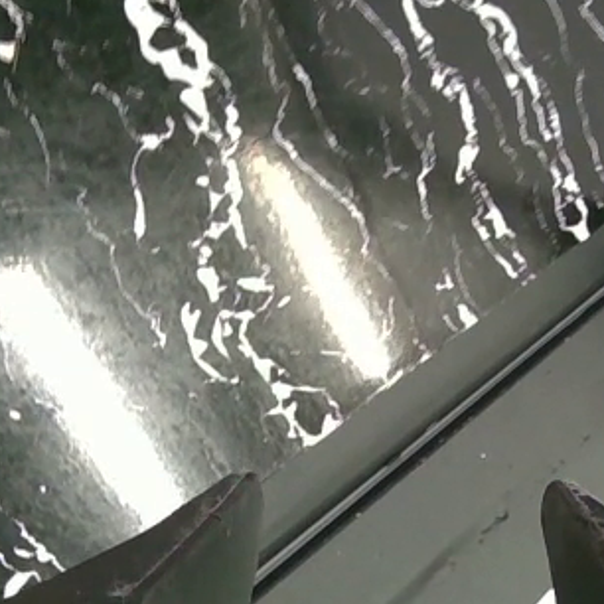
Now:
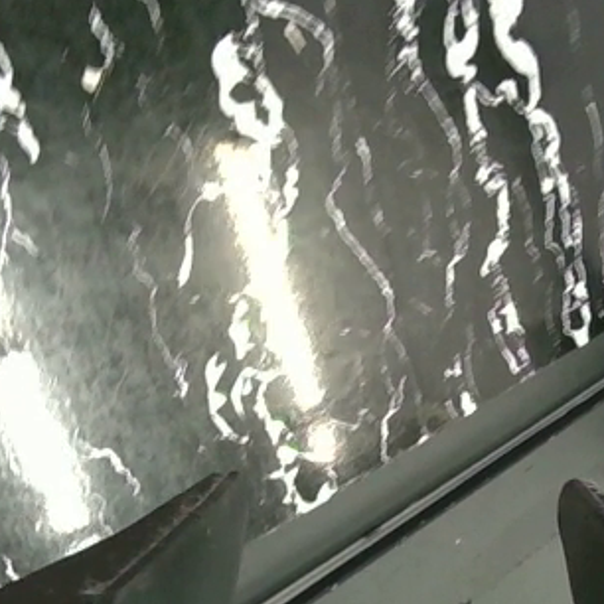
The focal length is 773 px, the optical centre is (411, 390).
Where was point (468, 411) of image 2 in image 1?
[469, 323]
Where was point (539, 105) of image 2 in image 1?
[486, 0]
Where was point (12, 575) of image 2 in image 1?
[28, 538]
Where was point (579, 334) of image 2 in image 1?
[577, 229]
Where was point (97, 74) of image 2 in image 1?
[11, 45]
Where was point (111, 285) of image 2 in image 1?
[68, 248]
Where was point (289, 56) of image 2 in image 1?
out of view
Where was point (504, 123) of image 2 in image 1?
[451, 24]
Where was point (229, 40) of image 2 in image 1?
out of view
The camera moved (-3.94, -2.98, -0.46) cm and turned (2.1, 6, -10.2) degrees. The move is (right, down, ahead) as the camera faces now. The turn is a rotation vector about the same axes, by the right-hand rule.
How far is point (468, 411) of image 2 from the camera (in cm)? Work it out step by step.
In image 1: (469, 323)
Lens distortion: small
Without the rotation = (469, 323) rotated by (-2.1, -6, 10.2) degrees = (397, 356)
Shift in x = 397 - 468 = -71 px
Pixels from centre = 397 - 411 = -14 px
Depth = (focal length * move right - pixels from centre * move ahead) / shift = (773 * (-3.94) - (-14) * (-0.46)) / (-71) = (-3045.62 - 6.44) / (-71) = -3052.06 / (-71) = 43.0 cm
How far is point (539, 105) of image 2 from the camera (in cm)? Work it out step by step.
In image 1: (486, 0)
Lens distortion: small
Without the rotation = (486, 0) rotated by (-2.1, -6, 10.2) degrees = (468, 50)
Shift in x = 468 - 539 = -71 px
Pixels from centre = 468 - 411 = 57 px
Depth = (focal length * move right - pixels from centre * move ahead) / shift = (773 * (-3.94) - 57 * (-0.46)) / (-71) = (-3045.62 - (-26.22)) / (-71) = -3019.4 / (-71) = 42.5 cm
